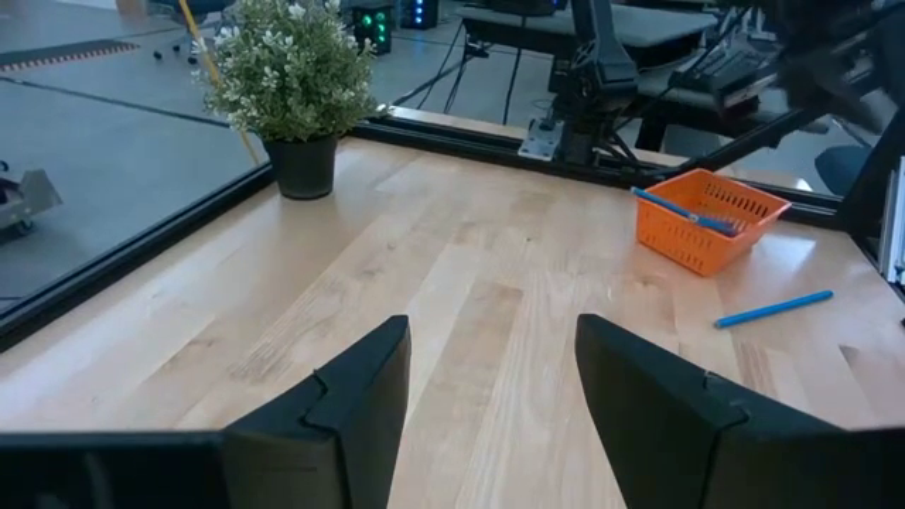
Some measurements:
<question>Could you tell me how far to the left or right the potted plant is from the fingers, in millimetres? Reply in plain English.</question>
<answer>About 171 mm to the left, I think.</answer>
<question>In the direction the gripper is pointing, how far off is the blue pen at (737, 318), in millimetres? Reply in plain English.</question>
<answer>Looks like 281 mm.</answer>
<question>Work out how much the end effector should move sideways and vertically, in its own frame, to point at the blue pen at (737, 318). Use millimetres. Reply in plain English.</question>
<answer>Go 249 mm to the right and 140 mm down.</answer>
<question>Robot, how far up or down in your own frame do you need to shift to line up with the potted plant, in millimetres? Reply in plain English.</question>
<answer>Jog 57 mm up.</answer>
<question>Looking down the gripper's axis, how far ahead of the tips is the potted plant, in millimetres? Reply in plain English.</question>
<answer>371 mm forward.</answer>
